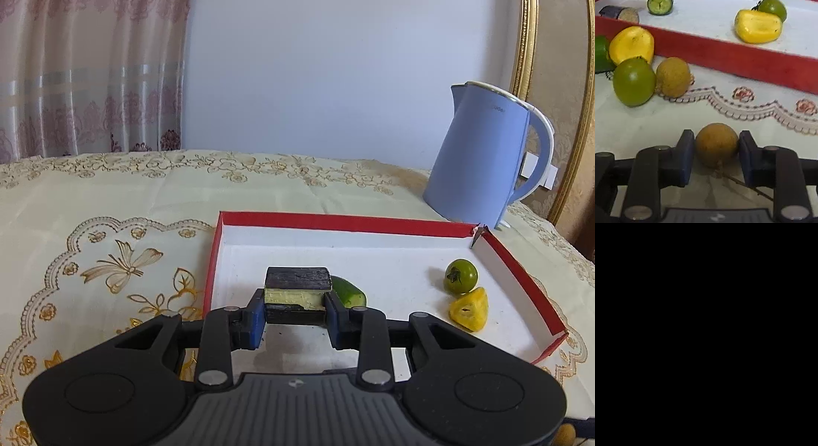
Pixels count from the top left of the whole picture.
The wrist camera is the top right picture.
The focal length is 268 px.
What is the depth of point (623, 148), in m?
0.169
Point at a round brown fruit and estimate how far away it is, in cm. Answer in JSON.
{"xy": [717, 143], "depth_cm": 13.4}
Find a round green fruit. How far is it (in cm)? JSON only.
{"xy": [772, 6], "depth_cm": 30.0}
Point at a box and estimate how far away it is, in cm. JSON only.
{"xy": [761, 66], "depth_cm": 21.7}
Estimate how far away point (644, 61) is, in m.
0.199
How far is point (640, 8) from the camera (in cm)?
36.1
